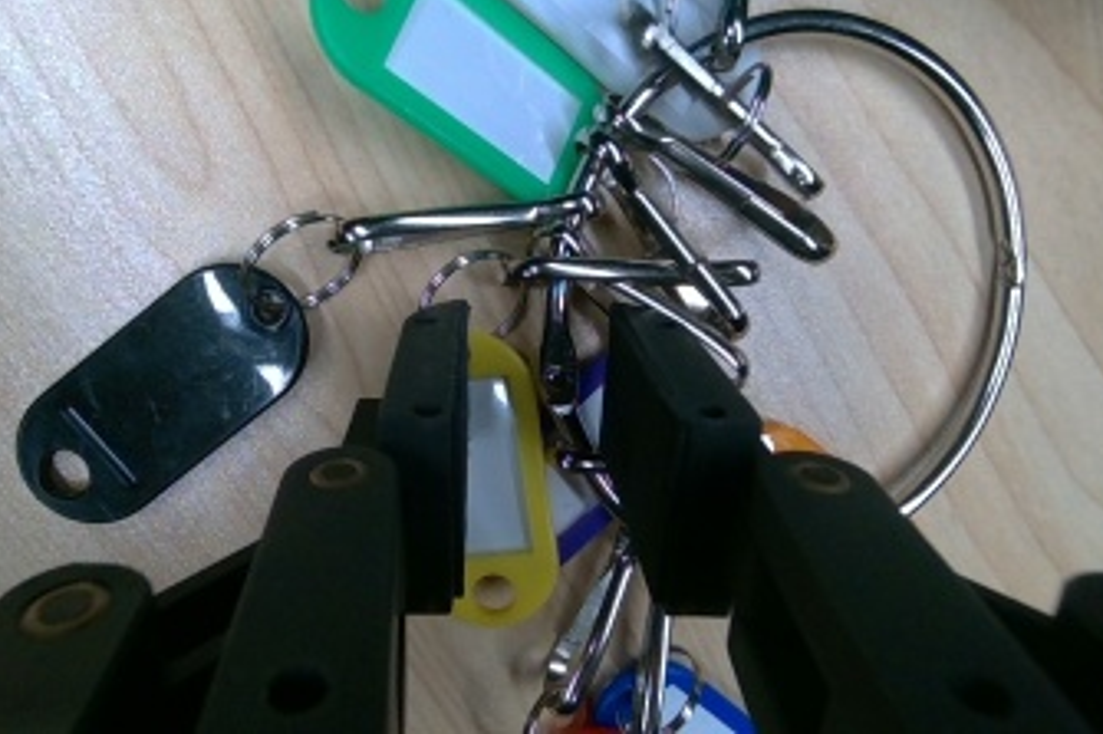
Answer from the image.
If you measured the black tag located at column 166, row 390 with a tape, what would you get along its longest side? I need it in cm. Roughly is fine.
Approx. 5cm
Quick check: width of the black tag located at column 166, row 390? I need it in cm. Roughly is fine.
Approx. 2cm
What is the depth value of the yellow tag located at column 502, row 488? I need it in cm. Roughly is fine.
Approx. 9cm
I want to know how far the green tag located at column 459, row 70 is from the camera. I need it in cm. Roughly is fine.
Approx. 10cm
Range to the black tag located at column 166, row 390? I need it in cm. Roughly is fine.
Approx. 11cm
